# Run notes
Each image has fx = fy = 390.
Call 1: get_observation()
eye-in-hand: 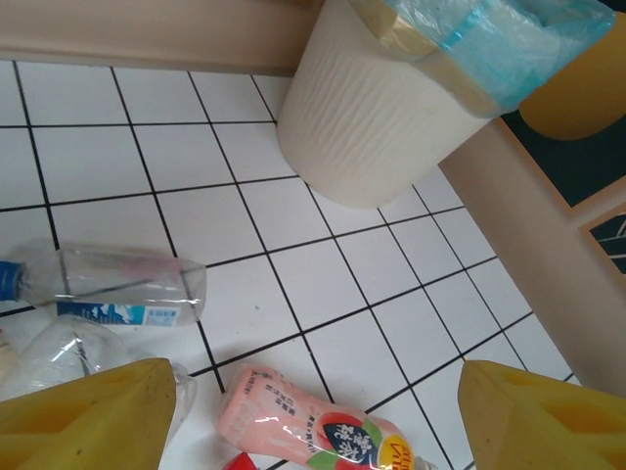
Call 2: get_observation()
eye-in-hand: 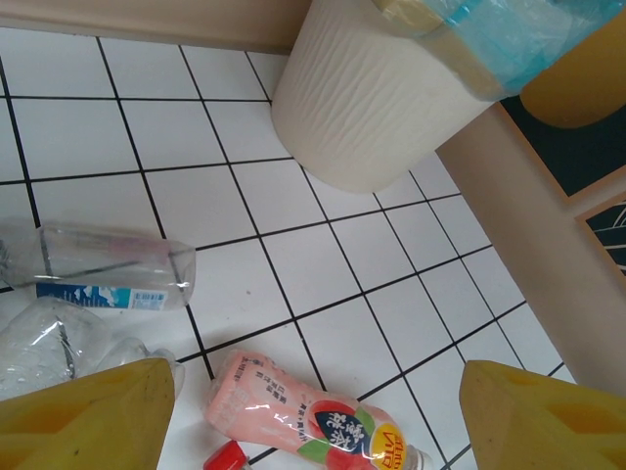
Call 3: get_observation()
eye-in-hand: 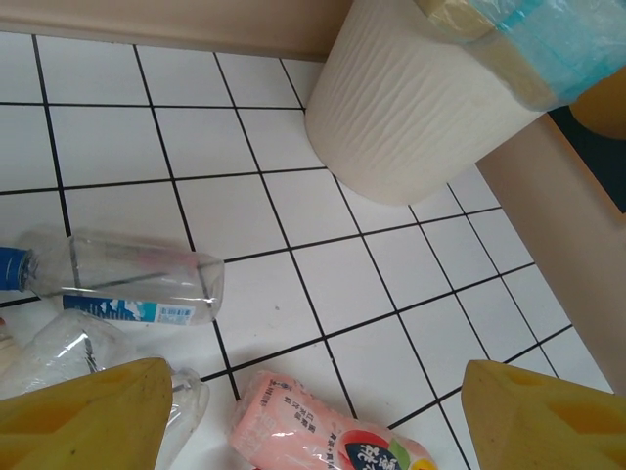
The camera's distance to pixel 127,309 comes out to 28 centimetres.
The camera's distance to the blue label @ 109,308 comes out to 28 centimetres.
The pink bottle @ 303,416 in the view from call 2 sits 30 centimetres from the camera.
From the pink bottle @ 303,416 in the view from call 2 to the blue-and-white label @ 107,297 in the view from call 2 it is 18 centimetres.
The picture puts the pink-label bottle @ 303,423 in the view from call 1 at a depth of 31 centimetres.
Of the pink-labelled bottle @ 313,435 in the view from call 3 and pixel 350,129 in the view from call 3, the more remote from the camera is pixel 350,129 in the view from call 3.
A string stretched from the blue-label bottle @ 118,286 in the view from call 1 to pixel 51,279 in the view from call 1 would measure 5 centimetres.
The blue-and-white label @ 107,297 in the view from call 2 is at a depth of 30 centimetres.
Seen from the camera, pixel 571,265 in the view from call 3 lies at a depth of 61 centimetres.
